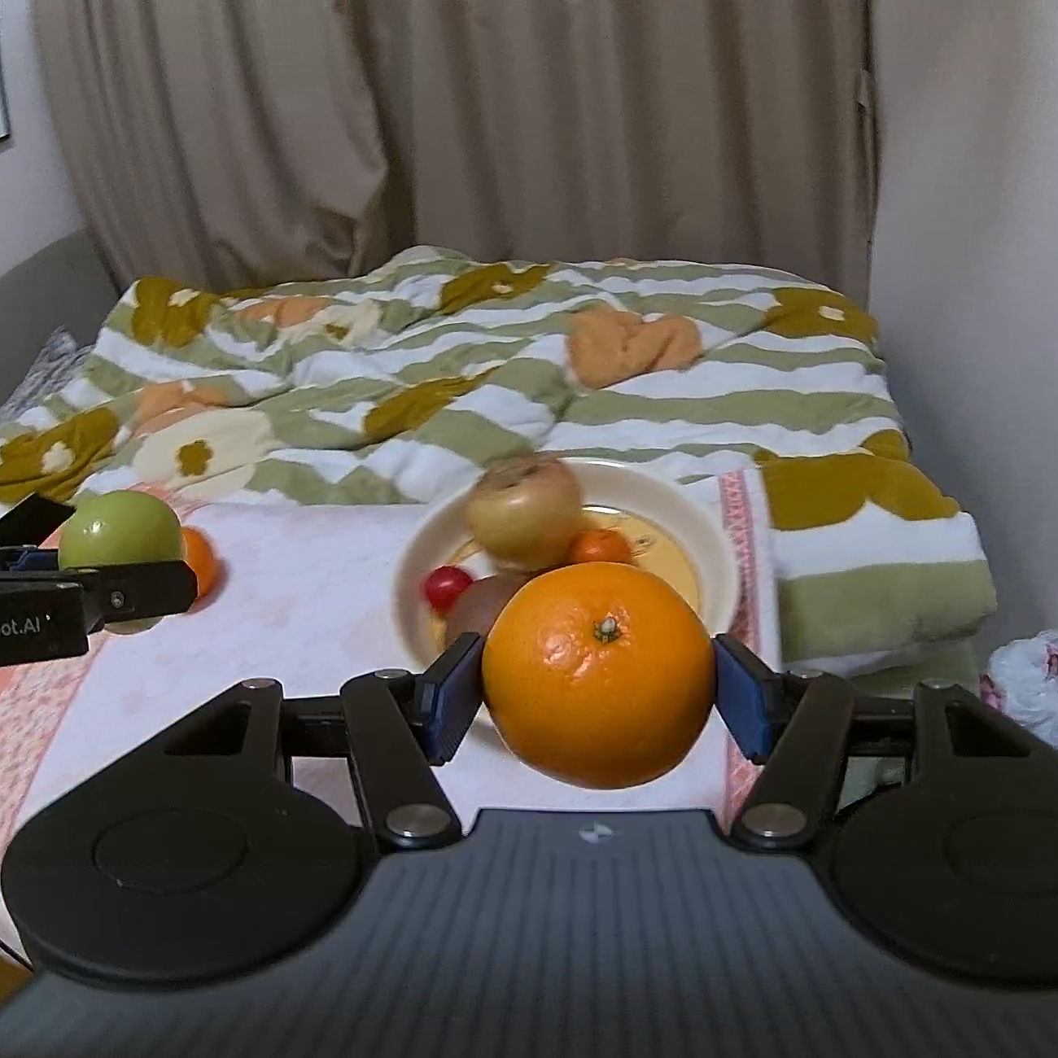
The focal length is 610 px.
Would sliding the small orange fruit located at x=596, y=662 rightward in the image start closing the horizontal gap to the green apple? Answer: No.
Would cropping away the right half of this picture keep the green apple in view? Answer: Yes.
If I tell someone to run a cable straight from the camera to one object, which needs less cable, the green apple or the small orange fruit located at x=596, y=662? Answer: The small orange fruit.
Which would a tape measure from the camera show a smaller reading for, the green apple or the small orange fruit located at x=596, y=662? Answer: The small orange fruit.
